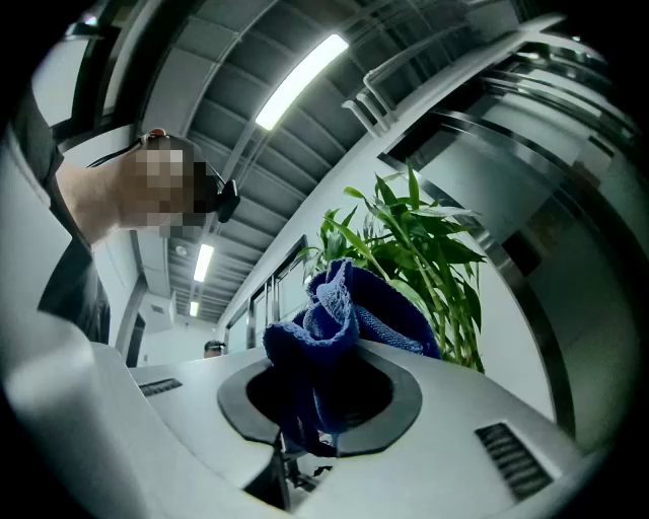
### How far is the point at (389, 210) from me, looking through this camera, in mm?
Approx. 451 mm

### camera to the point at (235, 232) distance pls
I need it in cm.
Approx. 251.2 cm

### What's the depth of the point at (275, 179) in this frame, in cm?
Approx. 199.3 cm

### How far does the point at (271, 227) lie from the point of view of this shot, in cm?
Approx. 262.5 cm

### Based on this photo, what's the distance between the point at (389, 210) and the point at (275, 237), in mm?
Approx. 2631 mm

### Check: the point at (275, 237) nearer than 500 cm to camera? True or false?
True

